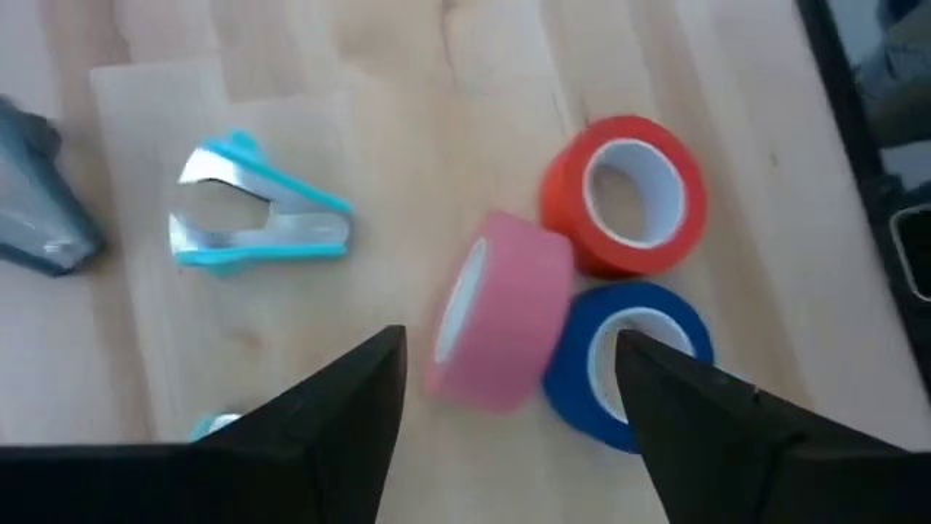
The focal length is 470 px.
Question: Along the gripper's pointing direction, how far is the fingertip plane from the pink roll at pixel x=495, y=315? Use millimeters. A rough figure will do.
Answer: 21 mm

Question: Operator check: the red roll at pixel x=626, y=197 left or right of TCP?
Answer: Right

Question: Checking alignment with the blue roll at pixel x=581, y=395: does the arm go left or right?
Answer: Right

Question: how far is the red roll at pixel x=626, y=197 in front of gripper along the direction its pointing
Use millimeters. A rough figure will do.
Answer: 105 mm

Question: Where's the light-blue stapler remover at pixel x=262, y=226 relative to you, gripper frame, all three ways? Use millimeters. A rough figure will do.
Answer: Left by 87 mm; up by 10 mm; forward by 71 mm

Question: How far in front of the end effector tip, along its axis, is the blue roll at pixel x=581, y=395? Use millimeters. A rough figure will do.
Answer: 37 mm

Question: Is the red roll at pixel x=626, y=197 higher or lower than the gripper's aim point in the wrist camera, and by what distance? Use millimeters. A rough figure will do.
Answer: Up by 14 mm

